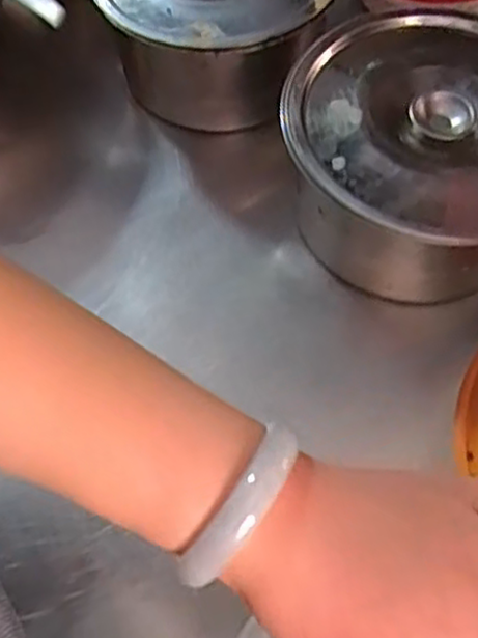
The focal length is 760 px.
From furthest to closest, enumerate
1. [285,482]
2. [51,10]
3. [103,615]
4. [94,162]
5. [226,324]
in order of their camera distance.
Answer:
[51,10]
[94,162]
[226,324]
[103,615]
[285,482]

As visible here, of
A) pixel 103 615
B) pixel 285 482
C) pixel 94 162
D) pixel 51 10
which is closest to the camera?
pixel 285 482

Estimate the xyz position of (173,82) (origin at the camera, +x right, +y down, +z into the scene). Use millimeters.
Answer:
(-50, -180, 559)

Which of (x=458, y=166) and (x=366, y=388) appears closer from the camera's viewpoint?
(x=458, y=166)

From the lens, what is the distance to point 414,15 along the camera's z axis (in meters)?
0.52

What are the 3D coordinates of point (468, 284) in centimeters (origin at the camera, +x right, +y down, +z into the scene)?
(15.7, -2.5, 52.7)

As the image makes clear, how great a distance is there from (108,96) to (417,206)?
339 mm

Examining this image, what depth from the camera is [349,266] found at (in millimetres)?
541

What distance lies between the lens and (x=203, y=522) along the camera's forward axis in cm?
27.8

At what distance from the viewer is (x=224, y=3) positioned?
0.54m

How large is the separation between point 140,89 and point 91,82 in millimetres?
94

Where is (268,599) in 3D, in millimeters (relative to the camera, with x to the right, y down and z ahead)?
(10, 95, 278)

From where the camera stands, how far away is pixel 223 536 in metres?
0.28

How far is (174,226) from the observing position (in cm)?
56.9

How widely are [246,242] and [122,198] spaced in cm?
10.6

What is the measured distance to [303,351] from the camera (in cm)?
55.0

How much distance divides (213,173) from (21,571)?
35.3cm

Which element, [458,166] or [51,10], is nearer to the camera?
[458,166]

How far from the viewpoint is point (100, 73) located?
0.67 metres

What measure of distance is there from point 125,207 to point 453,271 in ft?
0.82

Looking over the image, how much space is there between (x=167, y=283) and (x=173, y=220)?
0.170 feet

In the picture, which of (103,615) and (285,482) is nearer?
(285,482)

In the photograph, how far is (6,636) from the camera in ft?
1.02
